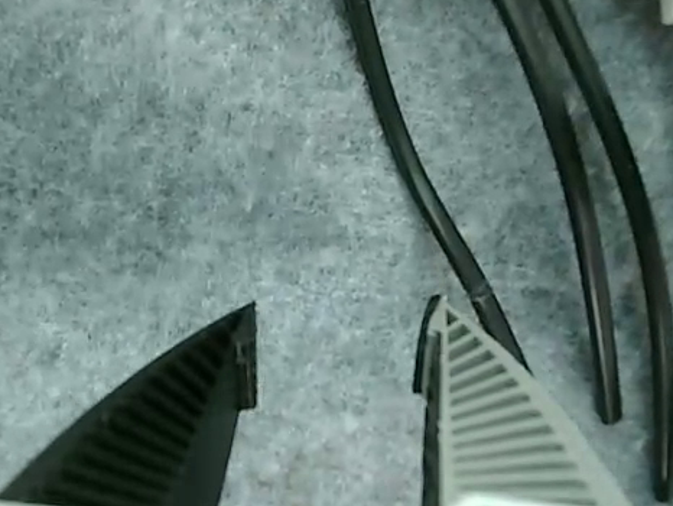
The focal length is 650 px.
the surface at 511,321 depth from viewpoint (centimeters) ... 15.9
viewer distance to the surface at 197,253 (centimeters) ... 15.0
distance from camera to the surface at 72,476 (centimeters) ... 8.2
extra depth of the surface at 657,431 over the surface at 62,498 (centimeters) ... 8.3
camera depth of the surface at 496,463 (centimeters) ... 8.6
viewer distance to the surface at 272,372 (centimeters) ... 15.4
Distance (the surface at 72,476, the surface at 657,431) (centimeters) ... 13.6
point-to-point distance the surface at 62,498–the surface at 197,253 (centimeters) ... 7.7
